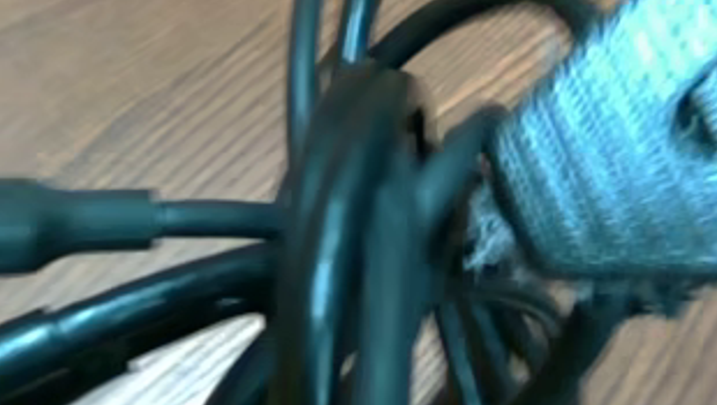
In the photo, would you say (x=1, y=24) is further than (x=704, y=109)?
Yes

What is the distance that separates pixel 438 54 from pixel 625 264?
40.9 cm

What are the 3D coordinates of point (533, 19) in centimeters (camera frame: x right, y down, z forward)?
(11.2, -11.7, 48.6)

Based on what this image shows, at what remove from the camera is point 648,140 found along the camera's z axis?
0.209 feet

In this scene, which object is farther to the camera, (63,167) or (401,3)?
(401,3)

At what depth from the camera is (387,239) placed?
7.7 centimetres

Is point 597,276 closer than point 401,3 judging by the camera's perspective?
Yes

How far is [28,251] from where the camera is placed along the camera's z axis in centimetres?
8.5

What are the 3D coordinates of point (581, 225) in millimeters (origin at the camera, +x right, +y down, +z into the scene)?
(19, 2, 66)

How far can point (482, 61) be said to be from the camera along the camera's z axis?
1.516 ft

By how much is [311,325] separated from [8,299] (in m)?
0.326

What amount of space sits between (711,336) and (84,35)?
0.384 metres

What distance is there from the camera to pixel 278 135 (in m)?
0.419

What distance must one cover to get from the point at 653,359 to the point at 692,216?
0.339 metres

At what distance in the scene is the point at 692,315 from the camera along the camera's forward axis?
38.7 cm

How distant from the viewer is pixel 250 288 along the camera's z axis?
89 mm

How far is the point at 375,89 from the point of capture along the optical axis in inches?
3.32

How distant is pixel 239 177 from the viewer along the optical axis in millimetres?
402

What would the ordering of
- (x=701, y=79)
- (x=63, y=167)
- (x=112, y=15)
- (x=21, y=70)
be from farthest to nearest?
(x=112, y=15) → (x=21, y=70) → (x=63, y=167) → (x=701, y=79)

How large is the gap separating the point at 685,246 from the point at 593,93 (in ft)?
0.049

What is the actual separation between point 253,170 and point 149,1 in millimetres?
141

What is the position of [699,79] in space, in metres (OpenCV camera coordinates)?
(0.028, -0.010, 0.063)

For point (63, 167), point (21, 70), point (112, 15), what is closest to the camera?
point (63, 167)
